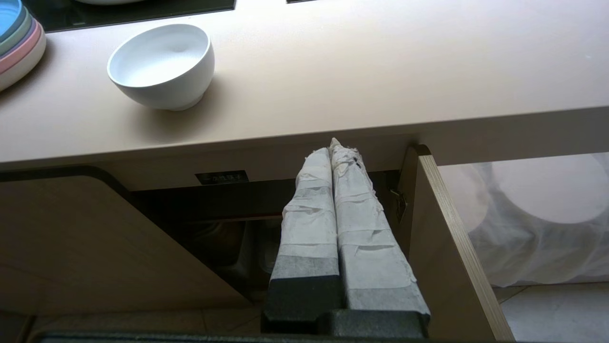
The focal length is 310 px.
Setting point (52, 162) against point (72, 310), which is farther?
point (72, 310)

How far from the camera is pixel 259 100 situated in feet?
1.193

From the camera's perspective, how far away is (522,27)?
1.297ft

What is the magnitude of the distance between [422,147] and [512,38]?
0.190 m

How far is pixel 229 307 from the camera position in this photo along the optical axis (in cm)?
109.7

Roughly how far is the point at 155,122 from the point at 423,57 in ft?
1.103

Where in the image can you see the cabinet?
(190, 209)

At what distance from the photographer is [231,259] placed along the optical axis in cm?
91.2

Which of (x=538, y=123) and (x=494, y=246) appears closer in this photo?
(x=538, y=123)

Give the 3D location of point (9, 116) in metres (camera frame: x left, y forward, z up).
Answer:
(0.378, 0.384, 0.071)

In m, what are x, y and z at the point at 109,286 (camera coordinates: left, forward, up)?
(0.542, 0.826, -0.311)

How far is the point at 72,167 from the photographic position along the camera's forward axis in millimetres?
376

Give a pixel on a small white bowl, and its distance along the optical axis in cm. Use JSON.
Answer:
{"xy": [162, 66], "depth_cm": 38.8}

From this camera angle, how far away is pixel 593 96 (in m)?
0.326

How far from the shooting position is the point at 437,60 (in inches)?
14.83

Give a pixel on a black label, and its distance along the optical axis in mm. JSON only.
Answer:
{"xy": [222, 177], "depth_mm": 416}

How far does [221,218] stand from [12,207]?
379 millimetres

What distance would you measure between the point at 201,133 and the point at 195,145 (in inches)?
0.63

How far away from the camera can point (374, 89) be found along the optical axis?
0.359m

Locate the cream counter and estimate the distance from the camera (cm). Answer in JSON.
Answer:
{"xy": [381, 62], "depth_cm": 38.3}

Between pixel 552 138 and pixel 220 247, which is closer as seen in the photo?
pixel 552 138
